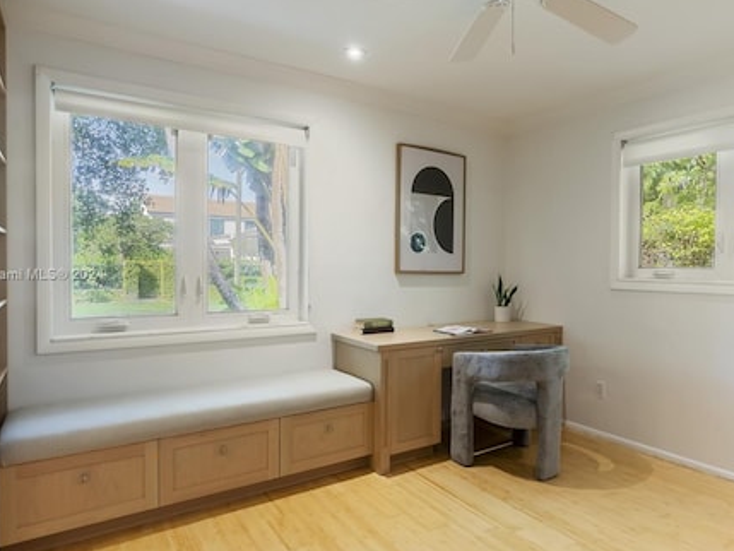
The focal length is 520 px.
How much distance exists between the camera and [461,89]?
3.45m

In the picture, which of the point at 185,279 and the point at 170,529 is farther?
the point at 185,279

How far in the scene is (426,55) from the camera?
2916 mm

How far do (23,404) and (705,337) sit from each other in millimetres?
3604

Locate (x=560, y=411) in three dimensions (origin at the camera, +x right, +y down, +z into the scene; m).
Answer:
(1.12, 0.78, 2.85)

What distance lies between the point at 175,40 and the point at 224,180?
77cm

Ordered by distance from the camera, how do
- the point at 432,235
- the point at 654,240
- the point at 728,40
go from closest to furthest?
the point at 728,40 < the point at 654,240 < the point at 432,235

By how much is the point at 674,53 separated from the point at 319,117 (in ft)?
7.03

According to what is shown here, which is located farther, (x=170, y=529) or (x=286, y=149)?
(x=286, y=149)

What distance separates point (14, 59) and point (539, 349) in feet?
9.94

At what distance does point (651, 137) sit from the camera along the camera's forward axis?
3097 mm

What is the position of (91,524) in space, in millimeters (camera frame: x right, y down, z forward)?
(-1171, 1077, 2408)

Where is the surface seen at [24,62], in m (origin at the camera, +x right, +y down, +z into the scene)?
(-1.60, -1.01, 2.68)

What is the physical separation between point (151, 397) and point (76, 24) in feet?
6.12

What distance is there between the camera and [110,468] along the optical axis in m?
2.42

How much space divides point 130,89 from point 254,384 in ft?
5.57

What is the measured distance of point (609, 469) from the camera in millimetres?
2903

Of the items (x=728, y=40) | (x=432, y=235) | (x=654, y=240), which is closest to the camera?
(x=728, y=40)

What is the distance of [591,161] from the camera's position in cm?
347

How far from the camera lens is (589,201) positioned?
3.49m

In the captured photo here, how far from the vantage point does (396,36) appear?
2693 millimetres

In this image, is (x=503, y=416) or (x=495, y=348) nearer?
(x=503, y=416)

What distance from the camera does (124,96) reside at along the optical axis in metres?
2.87
